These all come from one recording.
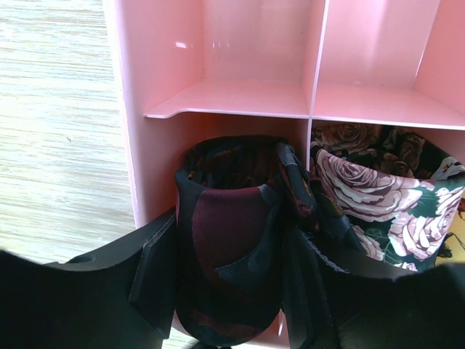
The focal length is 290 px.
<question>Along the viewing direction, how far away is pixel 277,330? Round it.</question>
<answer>~15 centimetres</answer>
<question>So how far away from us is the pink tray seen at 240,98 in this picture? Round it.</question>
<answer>~12 centimetres</answer>
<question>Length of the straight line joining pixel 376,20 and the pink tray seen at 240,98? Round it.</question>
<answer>~9 centimetres</answer>
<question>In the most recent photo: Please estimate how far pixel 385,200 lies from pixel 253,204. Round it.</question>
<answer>~4 centimetres</answer>
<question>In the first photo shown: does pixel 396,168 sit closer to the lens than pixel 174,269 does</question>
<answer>no</answer>
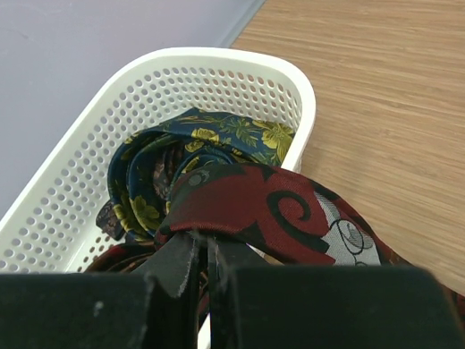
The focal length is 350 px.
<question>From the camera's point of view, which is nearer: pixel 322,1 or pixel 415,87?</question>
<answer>pixel 415,87</answer>
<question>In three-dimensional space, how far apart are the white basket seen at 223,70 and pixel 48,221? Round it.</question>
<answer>~23 centimetres</answer>
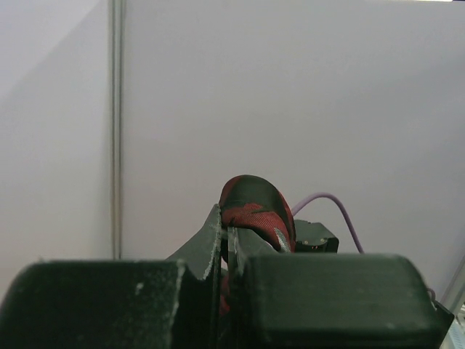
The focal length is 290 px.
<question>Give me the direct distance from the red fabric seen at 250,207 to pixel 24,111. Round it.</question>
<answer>~74 centimetres</answer>
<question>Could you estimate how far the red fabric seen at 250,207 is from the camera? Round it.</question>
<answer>~12 centimetres</answer>
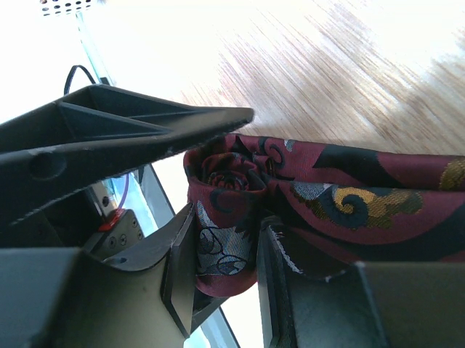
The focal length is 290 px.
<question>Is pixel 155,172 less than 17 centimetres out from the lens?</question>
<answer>no</answer>
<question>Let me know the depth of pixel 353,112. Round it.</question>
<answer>~10 centimetres</answer>
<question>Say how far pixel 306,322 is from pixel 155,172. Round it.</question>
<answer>~35 centimetres</answer>
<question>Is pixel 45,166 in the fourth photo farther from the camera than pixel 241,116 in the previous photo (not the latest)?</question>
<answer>no</answer>
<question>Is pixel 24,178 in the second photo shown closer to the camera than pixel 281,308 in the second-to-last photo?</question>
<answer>no</answer>
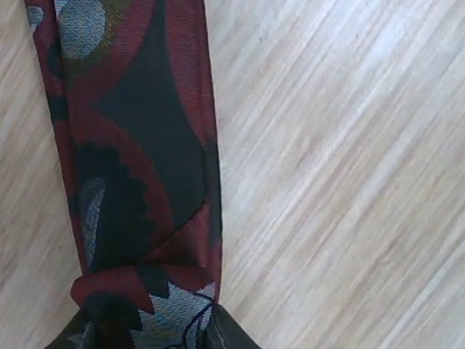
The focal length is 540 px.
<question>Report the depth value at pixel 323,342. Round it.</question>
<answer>~16 centimetres</answer>
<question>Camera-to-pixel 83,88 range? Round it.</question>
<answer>~13 centimetres</answer>
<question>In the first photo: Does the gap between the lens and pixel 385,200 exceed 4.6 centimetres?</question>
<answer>yes</answer>
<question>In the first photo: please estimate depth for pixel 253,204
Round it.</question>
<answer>~10 centimetres</answer>
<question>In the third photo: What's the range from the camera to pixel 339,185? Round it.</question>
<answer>~73 centimetres</answer>
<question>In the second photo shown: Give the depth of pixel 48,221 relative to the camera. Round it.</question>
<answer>~35 centimetres</answer>
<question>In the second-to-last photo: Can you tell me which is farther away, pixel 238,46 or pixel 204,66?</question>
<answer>pixel 204,66</answer>
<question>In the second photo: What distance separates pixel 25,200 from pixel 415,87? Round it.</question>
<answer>~39 centimetres</answer>
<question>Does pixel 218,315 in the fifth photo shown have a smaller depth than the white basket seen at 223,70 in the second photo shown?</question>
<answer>yes</answer>
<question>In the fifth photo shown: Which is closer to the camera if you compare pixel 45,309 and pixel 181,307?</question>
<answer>pixel 181,307</answer>
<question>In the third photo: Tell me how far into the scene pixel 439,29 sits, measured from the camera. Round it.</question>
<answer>~58 centimetres</answer>
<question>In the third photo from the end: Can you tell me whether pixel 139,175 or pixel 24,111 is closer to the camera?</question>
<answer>pixel 24,111</answer>
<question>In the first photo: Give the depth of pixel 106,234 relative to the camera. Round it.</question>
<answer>~24 centimetres</answer>
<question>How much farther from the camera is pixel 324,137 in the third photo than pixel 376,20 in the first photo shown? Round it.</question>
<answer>57 centimetres</answer>
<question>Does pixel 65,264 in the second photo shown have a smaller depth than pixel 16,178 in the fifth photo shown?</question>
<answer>no</answer>
